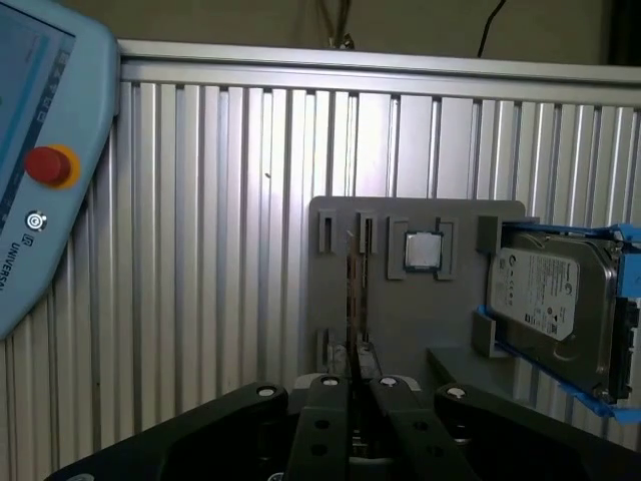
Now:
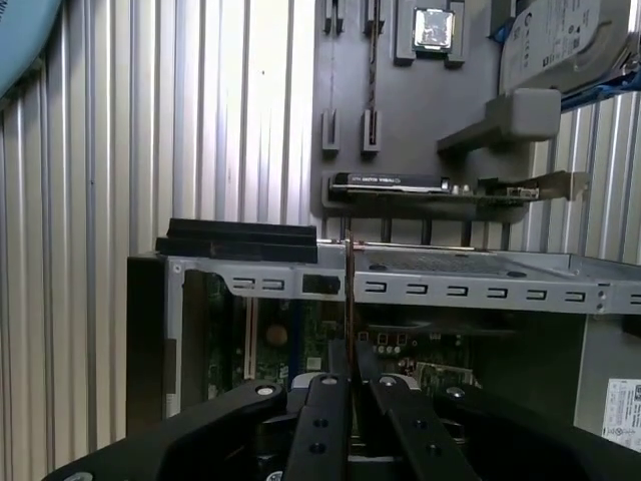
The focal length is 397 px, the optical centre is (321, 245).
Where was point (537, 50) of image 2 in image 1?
[520, 299]
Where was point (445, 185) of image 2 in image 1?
hidden
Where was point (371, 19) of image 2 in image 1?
[362, 251]
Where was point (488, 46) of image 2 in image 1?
[476, 258]
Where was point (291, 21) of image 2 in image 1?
[286, 236]
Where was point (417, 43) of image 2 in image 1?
[407, 264]
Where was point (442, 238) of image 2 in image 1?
hidden
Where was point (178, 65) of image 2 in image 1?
[178, 280]
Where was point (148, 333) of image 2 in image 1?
out of view
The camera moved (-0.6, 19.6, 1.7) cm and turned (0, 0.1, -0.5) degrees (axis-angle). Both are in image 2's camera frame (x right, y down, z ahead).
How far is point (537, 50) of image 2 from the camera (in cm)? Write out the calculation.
In image 1: (520, 299)
Lens distortion: small
With the camera's turn undone = (520, 299) rotated by (0, -0.1, 0.5) degrees = (519, 301)
Disparity in y = 301 - 50 = 251 px
Pixels from centre = 301 - 245 = 56 px
Depth = (focal length * move down - pixels from centre * move ahead) / disparity = (397 * 19.6 - 56 * 1.7) / 251 = (7781.2 - 95.2) / 251 = 7686 / 251 = 30.6 cm
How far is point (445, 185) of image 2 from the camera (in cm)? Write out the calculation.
In image 1: hidden, so can't triangulate
Depth by eye: about 30.0 cm
